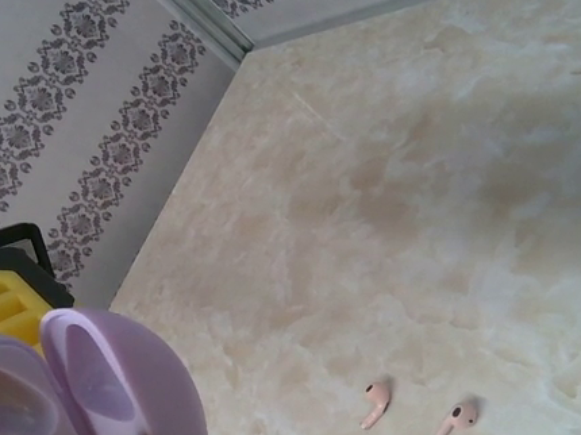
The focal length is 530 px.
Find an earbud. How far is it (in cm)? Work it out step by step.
Pixel: (462, 418)
Edges: (437, 430), (476, 408)
Size in pixels = √((476 − 437)² + (430 − 408)²) = 45 px
True size ≈ 2.7 cm
Distance = focal length × true size ÷ size in pixels = 530 × 2.7 ÷ 45 = 31.8 cm
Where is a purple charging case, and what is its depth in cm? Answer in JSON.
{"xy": [3, 414], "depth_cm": 9.7}
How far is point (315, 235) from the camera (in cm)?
48.9
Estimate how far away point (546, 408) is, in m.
0.285
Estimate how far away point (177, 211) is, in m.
0.719
